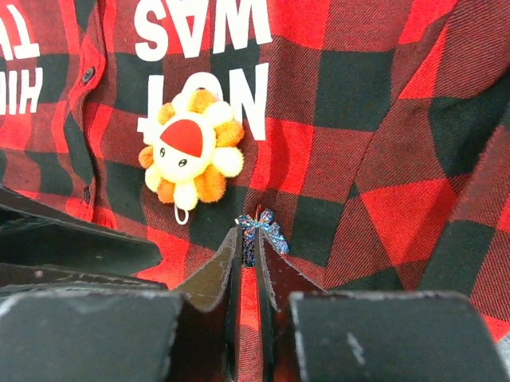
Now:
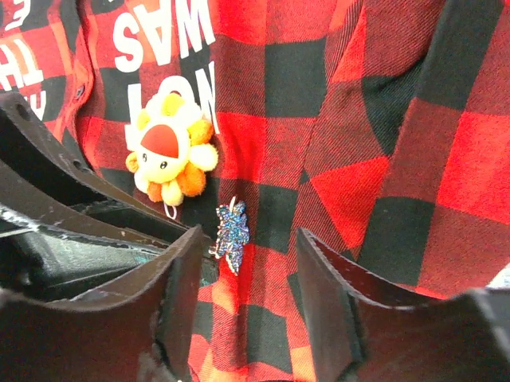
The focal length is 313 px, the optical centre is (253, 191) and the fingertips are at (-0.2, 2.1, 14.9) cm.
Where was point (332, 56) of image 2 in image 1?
[402, 71]
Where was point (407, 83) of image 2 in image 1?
[477, 108]
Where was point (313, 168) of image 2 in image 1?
[365, 183]
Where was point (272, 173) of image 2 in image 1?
[314, 183]
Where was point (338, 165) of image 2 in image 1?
[393, 182]
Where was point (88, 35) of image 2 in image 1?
[103, 13]
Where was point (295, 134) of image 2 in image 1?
[347, 146]
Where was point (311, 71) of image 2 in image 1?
[373, 83]
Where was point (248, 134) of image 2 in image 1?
[292, 141]
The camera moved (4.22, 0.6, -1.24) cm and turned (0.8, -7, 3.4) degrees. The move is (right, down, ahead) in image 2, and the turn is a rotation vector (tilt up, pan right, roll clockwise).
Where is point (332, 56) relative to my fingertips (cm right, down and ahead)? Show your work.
Same point in image 1: (402, 71)
Lens distortion: small
Without the rotation = (402, 71) rotated by (-0.8, 7, -3.4) degrees = (443, 58)
Shift in x = 443 − 332 = 111 px
Pixels from centre = 443 − 253 = 190 px
Depth = (focal length × move right − pixels from centre × move ahead) / shift = (313 × 4.22 − 190 × (-1.24)) / 111 = (1320.86 − (-235.6)) / 111 = 1556.46 / 111 = 14.0 cm
Right of the camera = (x − centre x) × depth / focal length = (332 − 253) × 14.0 / 313 = 3.5 cm
Down from the camera = (y − centre y) × depth / focal length = (56 − 191) × 14.0 / 313 = -6.0 cm
Offset = (right, down, depth) − fingertips = (3.5, -6.0, 14.0) − (-0.2, 2.1, 14.9) = (3.7, -8.1, -0.9) cm
Would closing now pinch that exact spot? no
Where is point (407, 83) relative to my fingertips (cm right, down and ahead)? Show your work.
Same point in image 1: (477, 108)
Lens distortion: small
Without the rotation = (477, 108) rotated by (-0.8, 7, -3.4) degrees = (534, 89)
Shift in x = 534 − 407 = 127 px
Pixels from centre = 534 − 253 = 281 px
Depth = (focal length × move right − pixels from centre × move ahead) / shift = (313 × 4.22 − 281 × (-1.24)) / 127 = (1320.86 − (-348.44)) / 127 = 1669.3 / 127 = 13.1 cm
Right of the camera = (x − centre x) × depth / focal length = (407 − 253) × 13.1 / 313 = 6.4 cm
Down from the camera = (y − centre y) × depth / focal length = (83 − 191) × 13.1 / 313 = -4.5 cm
Offset = (right, down, depth) − fingertips = (6.4, -4.5, 13.1) − (-0.2, 2.1, 14.9) = (6.6, -6.6, -1.8) cm
Would closing now pinch that exact spot? no
